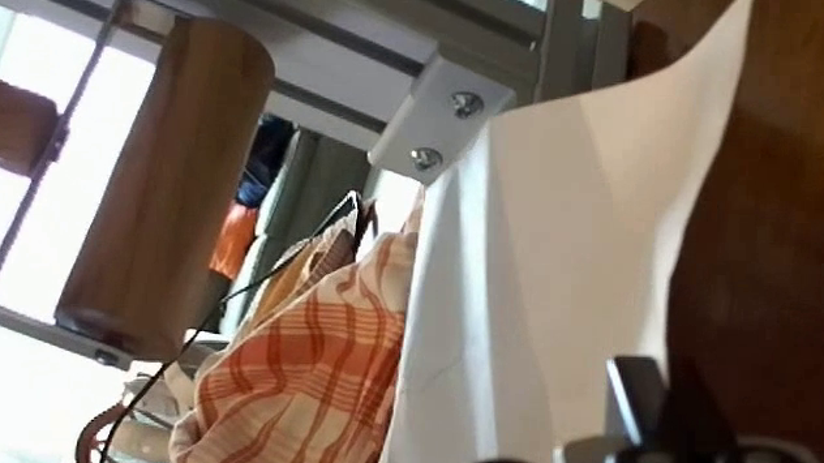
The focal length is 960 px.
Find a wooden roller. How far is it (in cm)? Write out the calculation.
Location: (133, 304)
Opposite edges: (116, 163), (226, 208)
Size in the image = √((226 - 116)² + (208 - 163)²) = 119 px
Real size ≈ 3.6 cm
Depth = focal length · real size / size in the image = 960 · 3.6 / 119 = 29.0 cm
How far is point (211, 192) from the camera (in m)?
0.31
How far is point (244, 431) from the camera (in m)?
0.56
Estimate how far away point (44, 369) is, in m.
4.97
